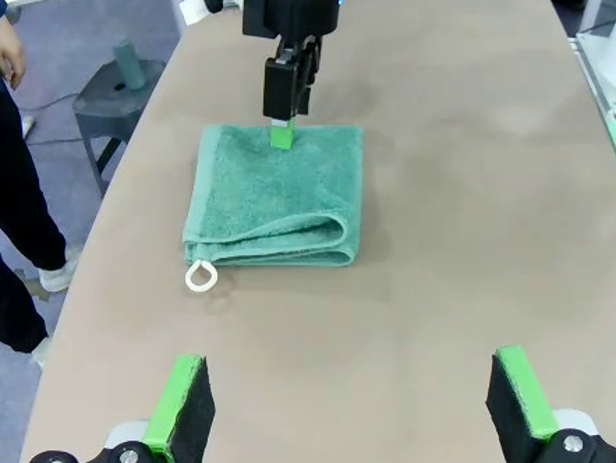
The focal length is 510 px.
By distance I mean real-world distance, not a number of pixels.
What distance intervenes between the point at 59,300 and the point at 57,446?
126.9cm

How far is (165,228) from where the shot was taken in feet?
1.71

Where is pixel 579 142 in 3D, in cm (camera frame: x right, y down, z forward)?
(32.6, -10.7, 54.5)

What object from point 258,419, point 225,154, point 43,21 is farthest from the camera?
point 43,21

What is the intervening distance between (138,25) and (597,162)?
2.47 m

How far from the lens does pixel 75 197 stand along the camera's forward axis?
1.76m

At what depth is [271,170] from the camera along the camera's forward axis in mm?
535

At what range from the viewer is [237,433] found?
1.290 feet

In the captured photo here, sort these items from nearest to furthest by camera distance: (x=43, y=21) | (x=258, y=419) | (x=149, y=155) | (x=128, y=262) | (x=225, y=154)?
(x=258, y=419)
(x=128, y=262)
(x=225, y=154)
(x=149, y=155)
(x=43, y=21)

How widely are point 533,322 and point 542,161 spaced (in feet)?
0.68

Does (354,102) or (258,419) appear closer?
(258,419)

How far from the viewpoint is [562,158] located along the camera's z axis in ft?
1.75

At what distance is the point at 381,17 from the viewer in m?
0.72

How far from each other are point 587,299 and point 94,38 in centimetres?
265.5

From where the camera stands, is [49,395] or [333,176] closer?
[49,395]

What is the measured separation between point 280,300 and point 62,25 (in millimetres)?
2804

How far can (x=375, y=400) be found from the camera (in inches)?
15.74

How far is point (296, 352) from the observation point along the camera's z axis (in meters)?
0.43

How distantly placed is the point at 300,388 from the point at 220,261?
14.8 cm

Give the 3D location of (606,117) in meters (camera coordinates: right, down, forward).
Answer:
(0.518, -0.199, 0.759)

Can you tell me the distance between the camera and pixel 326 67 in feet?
2.14

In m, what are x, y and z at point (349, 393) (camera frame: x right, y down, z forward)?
(0.033, 0.135, 0.405)
